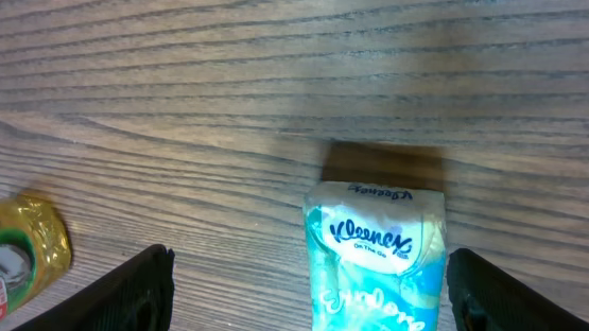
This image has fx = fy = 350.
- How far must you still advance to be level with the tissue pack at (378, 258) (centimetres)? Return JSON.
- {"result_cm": 2.3}
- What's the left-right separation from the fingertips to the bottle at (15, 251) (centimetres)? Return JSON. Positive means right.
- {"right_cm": -15.9}
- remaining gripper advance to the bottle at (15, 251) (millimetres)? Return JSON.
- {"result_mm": 64}
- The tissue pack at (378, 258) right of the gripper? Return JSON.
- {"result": true}
